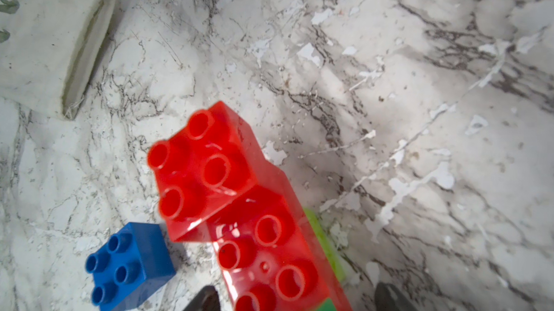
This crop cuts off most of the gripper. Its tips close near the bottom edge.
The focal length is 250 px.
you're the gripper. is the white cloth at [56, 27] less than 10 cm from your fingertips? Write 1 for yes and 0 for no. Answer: 0
